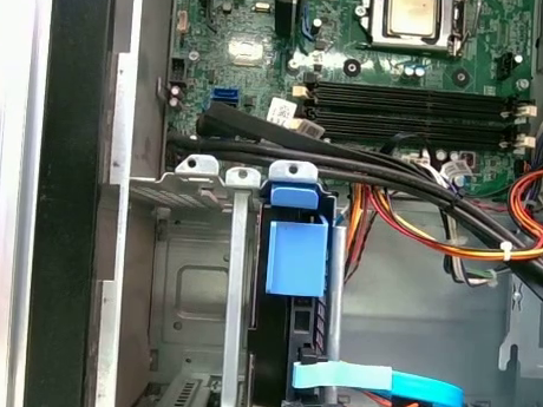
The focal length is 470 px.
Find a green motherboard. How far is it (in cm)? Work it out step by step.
Pixel: (227, 44)
Edge pixels: (172, 40), (532, 40)
Apparent size = 532 - 172 = 360 px
True size: about 24.7 cm
Depth = focal length * true size / apparent size = 470 * 24.7 / 360 = 32.2 cm
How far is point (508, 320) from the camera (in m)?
0.276
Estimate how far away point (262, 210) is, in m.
0.174
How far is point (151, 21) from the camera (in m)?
0.252
